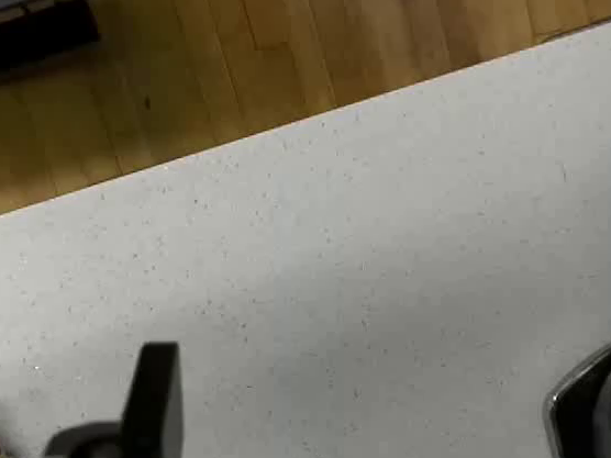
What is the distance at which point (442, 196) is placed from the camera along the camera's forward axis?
2.027 feet

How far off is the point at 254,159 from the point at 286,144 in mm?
26

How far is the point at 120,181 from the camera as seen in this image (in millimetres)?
552

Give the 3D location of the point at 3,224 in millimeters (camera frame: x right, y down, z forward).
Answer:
(-205, -3, 533)

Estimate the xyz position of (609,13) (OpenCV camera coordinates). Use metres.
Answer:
(0.587, -0.416, 1.642)

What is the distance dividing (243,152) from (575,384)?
0.323 meters

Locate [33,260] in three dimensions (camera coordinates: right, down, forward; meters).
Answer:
(-0.187, 0.022, 0.540)

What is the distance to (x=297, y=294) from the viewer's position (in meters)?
0.592

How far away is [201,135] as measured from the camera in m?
1.442

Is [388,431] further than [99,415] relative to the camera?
Yes

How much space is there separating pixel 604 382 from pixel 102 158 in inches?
38.77

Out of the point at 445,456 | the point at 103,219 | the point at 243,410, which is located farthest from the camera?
the point at 445,456

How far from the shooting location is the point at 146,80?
1409mm

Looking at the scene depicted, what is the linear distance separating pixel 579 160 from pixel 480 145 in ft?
0.278

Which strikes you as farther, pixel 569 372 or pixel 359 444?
pixel 569 372

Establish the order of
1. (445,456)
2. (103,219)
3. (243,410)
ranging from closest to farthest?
1. (103,219)
2. (243,410)
3. (445,456)

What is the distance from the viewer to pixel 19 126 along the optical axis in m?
1.358

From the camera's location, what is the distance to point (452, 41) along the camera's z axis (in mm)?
1559

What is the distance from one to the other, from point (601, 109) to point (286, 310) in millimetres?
292

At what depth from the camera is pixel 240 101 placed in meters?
1.457

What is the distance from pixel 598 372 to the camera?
0.655 meters

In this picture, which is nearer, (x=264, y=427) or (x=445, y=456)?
(x=264, y=427)

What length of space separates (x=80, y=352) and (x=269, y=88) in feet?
3.225
